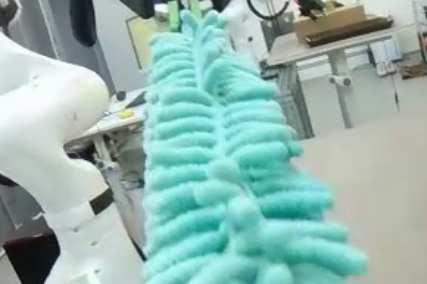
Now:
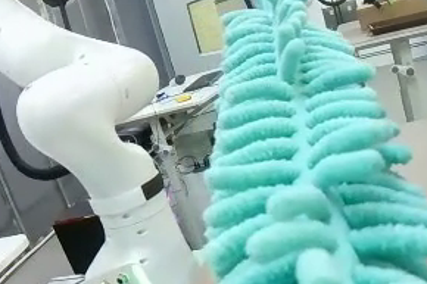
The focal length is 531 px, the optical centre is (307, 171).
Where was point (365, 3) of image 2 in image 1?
[302, 16]
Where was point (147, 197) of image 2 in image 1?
[96, 212]
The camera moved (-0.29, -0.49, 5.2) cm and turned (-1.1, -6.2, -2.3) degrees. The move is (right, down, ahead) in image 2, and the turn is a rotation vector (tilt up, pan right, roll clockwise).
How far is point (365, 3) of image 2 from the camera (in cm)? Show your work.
Match in image 1: (302, 16)
Lens distortion: too large to triangulate
Depth by eye ~ 238.7 cm
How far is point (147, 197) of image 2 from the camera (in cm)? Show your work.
Match in image 1: (96, 212)
Lens distortion: too large to triangulate
Depth by eye ~ 75.6 cm
